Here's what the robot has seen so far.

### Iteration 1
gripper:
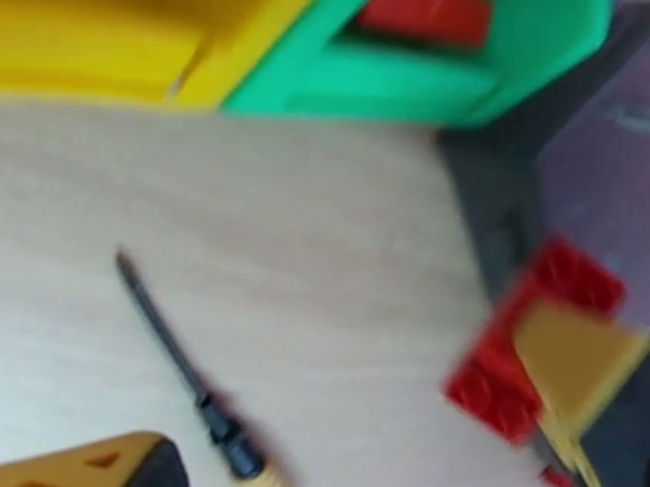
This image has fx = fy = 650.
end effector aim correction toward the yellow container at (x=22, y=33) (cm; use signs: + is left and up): (8.7, 5.3)
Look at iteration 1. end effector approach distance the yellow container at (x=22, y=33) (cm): 6.1

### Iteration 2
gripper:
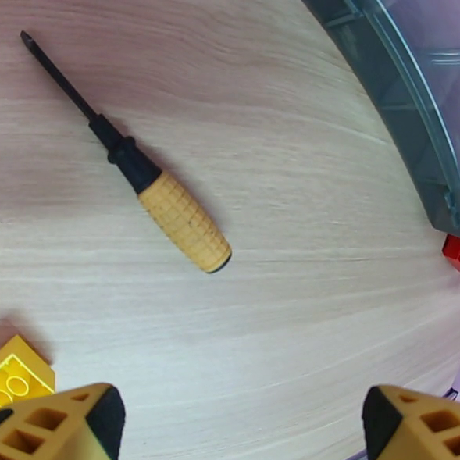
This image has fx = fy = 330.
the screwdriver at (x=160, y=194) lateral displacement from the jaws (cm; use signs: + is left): 3.8

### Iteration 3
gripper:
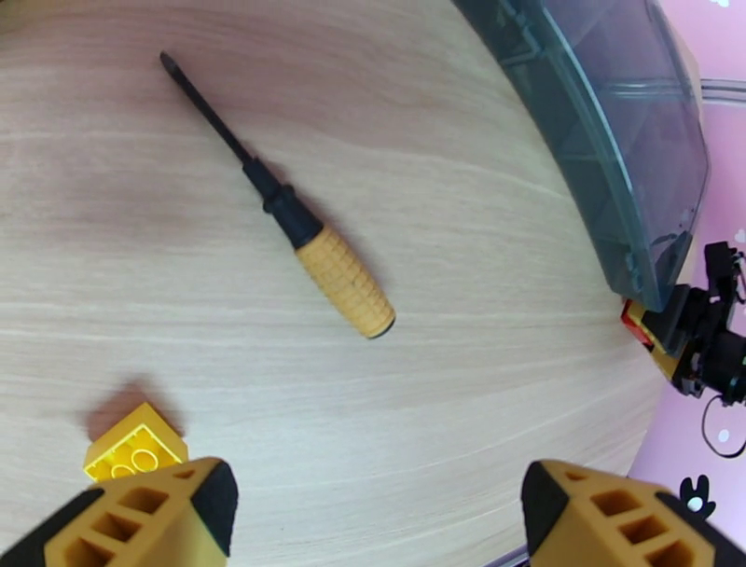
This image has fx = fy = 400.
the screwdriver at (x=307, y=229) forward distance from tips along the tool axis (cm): 9.2
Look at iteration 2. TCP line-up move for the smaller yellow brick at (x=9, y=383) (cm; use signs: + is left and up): (12.1, -3.6)
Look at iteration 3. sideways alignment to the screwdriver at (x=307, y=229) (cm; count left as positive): 2.9

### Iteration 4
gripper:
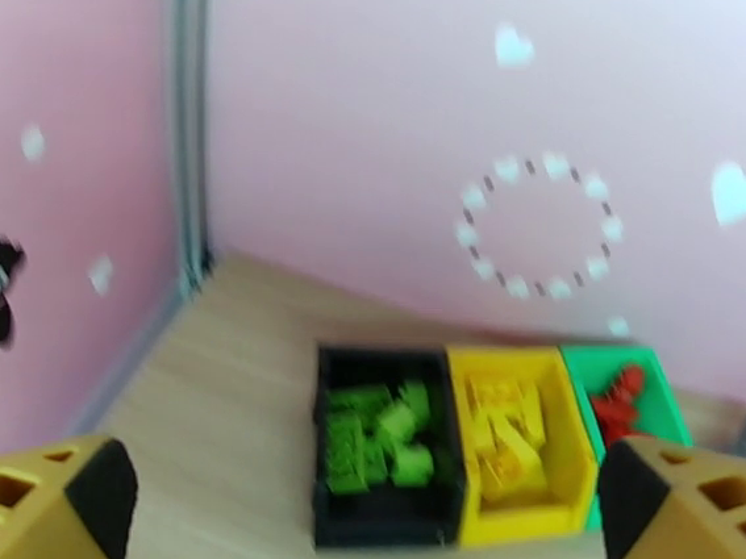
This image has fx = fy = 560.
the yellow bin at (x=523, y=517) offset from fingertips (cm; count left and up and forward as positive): (-13.4, -33.1, 17.1)
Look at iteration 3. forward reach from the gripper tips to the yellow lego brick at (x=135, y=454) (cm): 3.1

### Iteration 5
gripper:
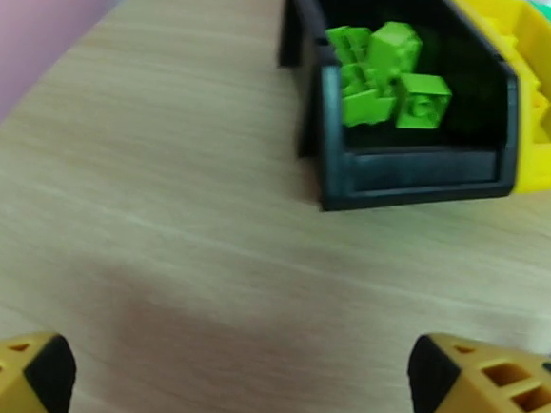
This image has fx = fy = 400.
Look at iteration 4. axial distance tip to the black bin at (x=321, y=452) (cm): 21.0
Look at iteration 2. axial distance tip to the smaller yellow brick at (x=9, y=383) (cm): 1.9
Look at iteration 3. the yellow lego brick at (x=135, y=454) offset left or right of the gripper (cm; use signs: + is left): 10.9
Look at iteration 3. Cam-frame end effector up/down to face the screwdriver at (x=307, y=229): up
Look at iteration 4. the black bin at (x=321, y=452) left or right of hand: left
